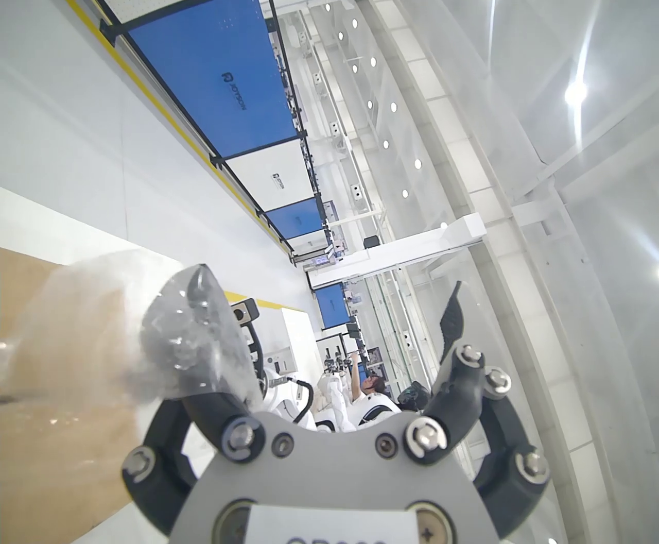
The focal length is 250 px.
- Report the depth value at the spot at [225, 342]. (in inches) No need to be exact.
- 4 inches
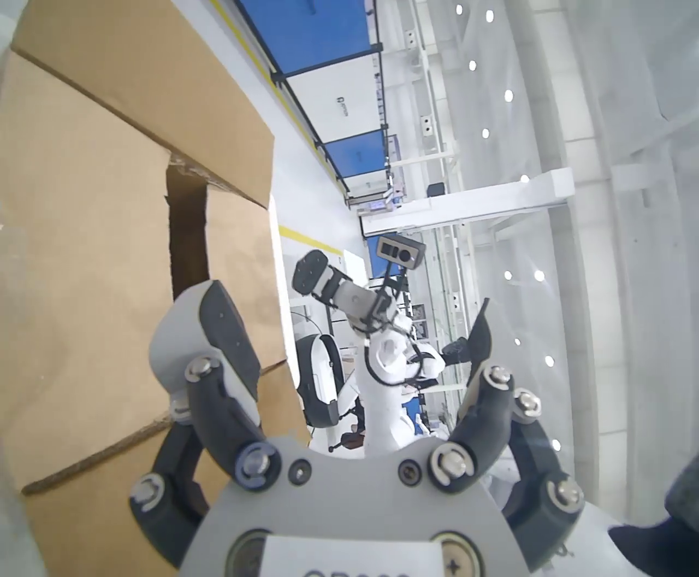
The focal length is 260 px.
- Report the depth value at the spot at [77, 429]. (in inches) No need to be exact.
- 5 inches
